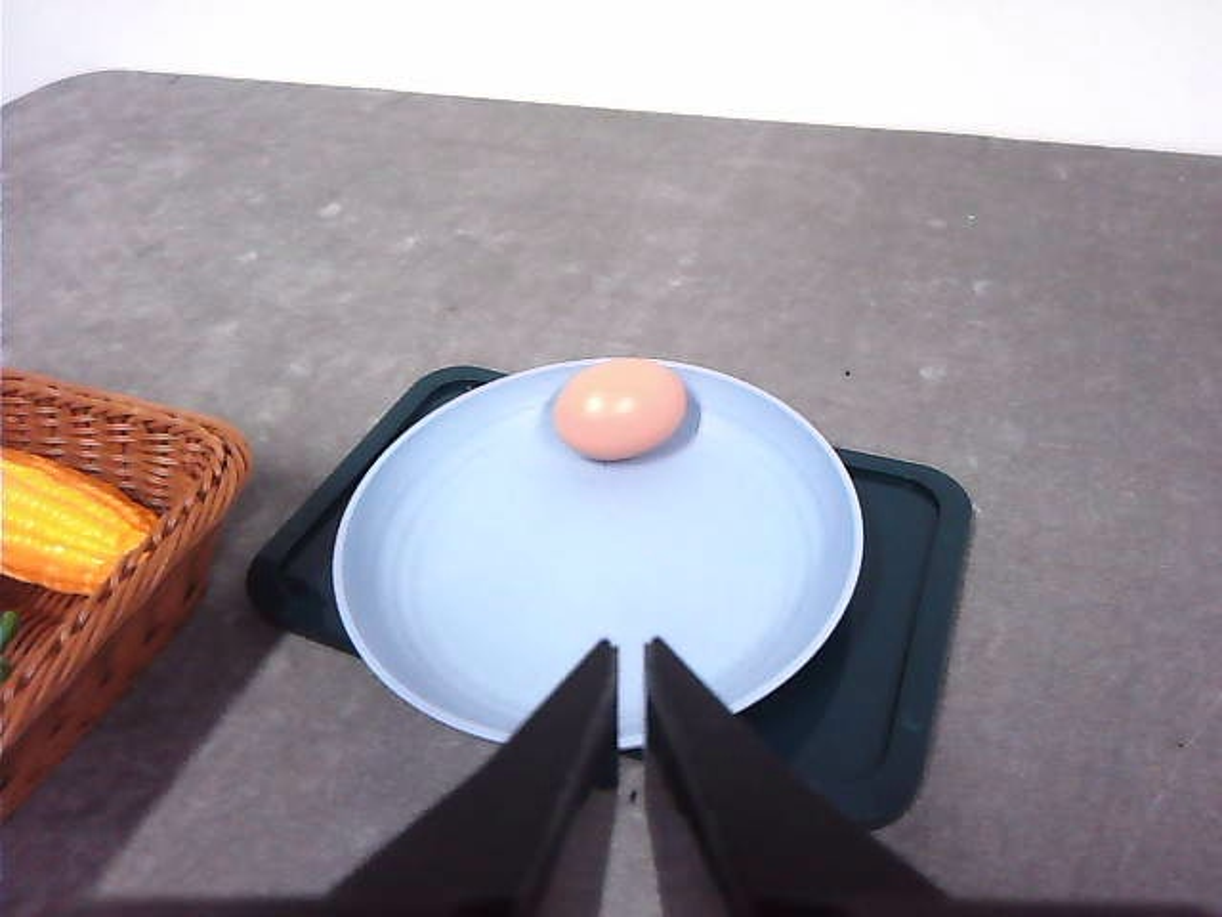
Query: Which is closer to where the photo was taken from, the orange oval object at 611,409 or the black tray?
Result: The black tray.
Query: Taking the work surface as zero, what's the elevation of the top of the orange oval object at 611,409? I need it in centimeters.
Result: 4.8 centimetres.
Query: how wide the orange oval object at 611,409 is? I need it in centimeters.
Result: 5.6 centimetres.
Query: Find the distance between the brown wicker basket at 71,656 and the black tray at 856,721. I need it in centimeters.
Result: 25.1 centimetres.
